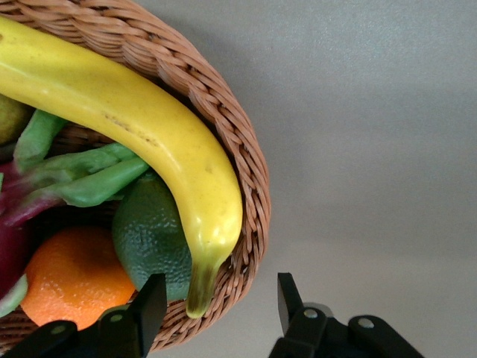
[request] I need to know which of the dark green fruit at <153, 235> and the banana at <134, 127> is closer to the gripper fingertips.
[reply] the dark green fruit
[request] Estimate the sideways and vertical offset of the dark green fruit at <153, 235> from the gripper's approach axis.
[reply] 1.6 inches left; 1.1 inches up
